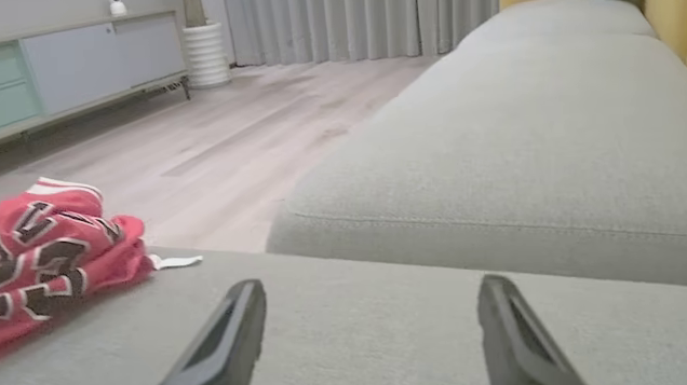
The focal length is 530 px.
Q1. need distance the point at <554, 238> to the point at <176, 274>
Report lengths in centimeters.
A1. approximately 33 cm

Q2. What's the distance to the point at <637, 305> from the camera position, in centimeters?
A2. approximately 30 cm

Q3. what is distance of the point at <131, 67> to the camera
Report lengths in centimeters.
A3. approximately 287 cm

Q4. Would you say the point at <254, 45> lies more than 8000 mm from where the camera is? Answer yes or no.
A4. no

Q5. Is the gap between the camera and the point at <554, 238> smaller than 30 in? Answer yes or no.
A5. yes

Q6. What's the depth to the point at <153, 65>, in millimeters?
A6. approximately 3044 mm

